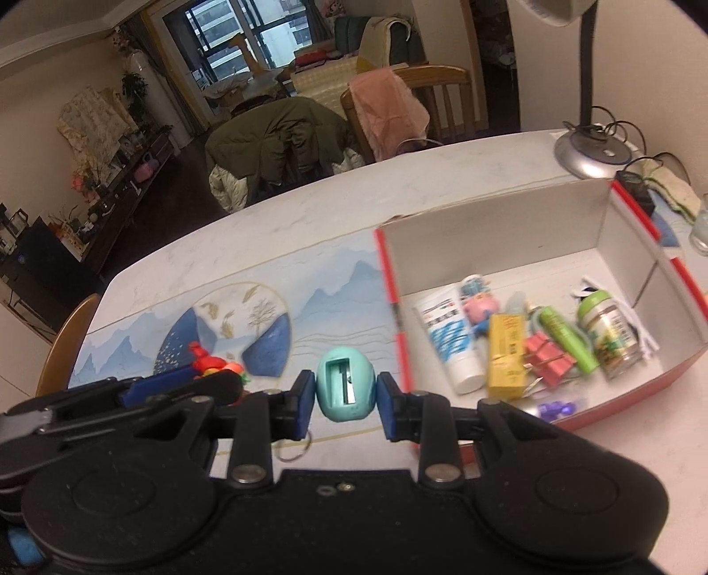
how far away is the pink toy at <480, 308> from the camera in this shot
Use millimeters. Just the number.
315
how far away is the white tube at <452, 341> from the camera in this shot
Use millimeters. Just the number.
308
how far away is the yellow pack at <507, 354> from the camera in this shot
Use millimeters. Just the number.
258
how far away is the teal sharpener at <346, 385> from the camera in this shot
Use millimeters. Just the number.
142
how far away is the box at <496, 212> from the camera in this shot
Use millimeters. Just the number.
306
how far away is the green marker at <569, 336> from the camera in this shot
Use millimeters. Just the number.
264
